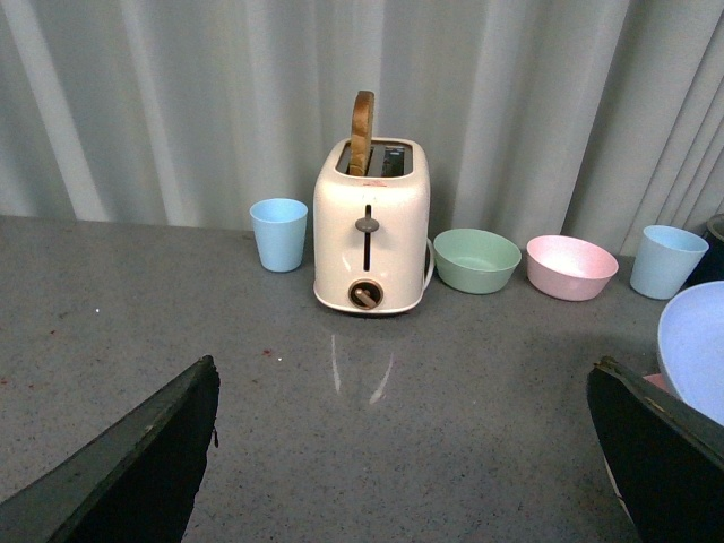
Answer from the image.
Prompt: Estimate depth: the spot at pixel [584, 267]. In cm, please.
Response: The estimated depth of the spot at pixel [584, 267] from the camera is 66.5 centimeters.

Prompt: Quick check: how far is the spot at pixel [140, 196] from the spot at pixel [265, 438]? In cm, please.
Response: The segment joining the spot at pixel [140, 196] and the spot at pixel [265, 438] has a length of 54.2 centimeters.

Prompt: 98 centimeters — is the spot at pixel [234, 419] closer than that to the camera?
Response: yes

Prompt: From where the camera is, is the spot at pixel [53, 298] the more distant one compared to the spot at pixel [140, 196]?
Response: no

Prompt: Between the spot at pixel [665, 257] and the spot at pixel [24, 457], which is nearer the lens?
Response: Measured from the camera, the closer of the spot at pixel [24, 457] and the spot at pixel [665, 257] is the spot at pixel [24, 457].

